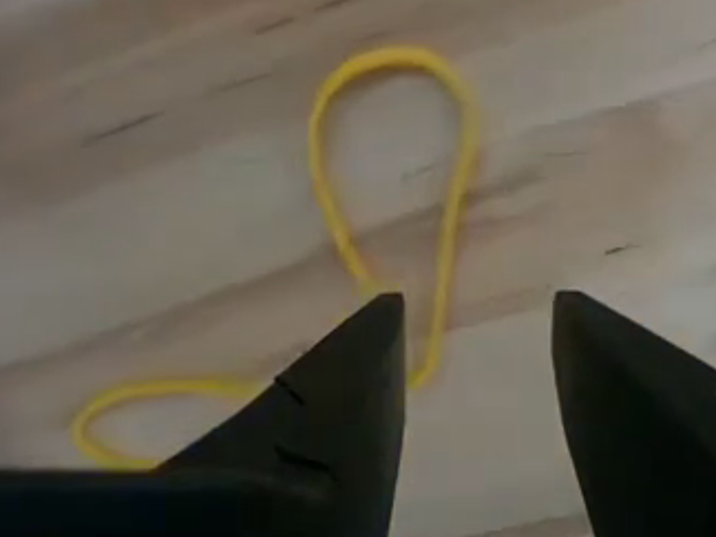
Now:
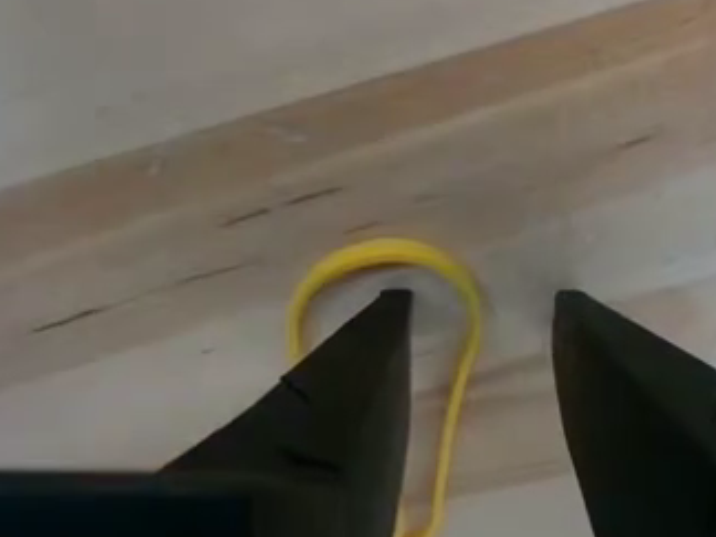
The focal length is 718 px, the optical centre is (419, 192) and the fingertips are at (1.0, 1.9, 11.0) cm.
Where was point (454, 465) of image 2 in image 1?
[451, 292]
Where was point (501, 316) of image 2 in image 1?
[494, 129]
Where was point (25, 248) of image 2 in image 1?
[87, 55]
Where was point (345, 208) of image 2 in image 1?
[362, 14]
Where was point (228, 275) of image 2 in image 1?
[259, 82]
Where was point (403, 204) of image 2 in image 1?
[411, 10]
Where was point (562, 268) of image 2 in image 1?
[545, 79]
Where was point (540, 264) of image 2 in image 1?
[526, 74]
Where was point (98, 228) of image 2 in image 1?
[150, 36]
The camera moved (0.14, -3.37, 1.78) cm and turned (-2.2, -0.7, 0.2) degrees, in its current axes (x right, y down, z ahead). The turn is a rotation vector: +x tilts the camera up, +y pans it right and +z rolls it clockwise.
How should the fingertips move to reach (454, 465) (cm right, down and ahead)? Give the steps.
Match in image 1: (451, 292)
Lens distortion: small
Without the rotation = (451, 292) rotated by (2.2, 0.7, -0.2) degrees = (460, 264)
Disparity in y = 264 - 465 = -201 px
Pixels from centre = 264 - 192 = 72 px
Depth = (focal length * move down - pixels from centre * move ahead) / disparity = (718 * (-3.37) - 72 * 1.78) / (-201) = (-2419.66 - 128.16) / (-201) = -2547.82 / (-201) = 12.7 cm
Right of the camera = (x - centre x) * depth / focal length = (454 - 419) * 12.7 / 718 = 0.6 cm
Down from the camera = (y - centre y) * depth / focal length = (465 - 192) * 12.7 / 718 = 4.8 cm
Offset = (right, down, depth) - fingertips = (0.6, 4.8, 12.7) - (1.0, 1.9, 11.0) = (-0.4, 2.9, 1.7) cm
Between the fingers? no
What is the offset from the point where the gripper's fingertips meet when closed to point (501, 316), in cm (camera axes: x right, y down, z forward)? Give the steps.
Match in image 1: (494, 129)
Lens distortion: small
Without the rotation = (494, 129) rotated by (2.2, 0.7, -0.2) degrees = (503, 101)
Disparity in y = 101 - 316 = -215 px
Pixels from centre = 101 - 192 = -91 px
Depth = (focal length * move down - pixels from centre * move ahead) / disparity = (718 * (-3.37) - (-91) * 1.78) / (-215) = (-2419.66 - (-161.98)) / (-215) = -2257.68 / (-215) = 10.5 cm
Right of the camera = (x - centre x) * depth / focal length = (501 - 419) * 10.5 / 718 = 1.2 cm
Down from the camera = (y - centre y) * depth / focal length = (316 - 192) * 10.5 / 718 = 1.8 cm
Offset = (right, down, depth) - fingertips = (1.2, 1.8, 10.5) - (1.0, 1.9, 11.0) = (0.2, -0.1, -0.5) cm
Between the fingers? yes
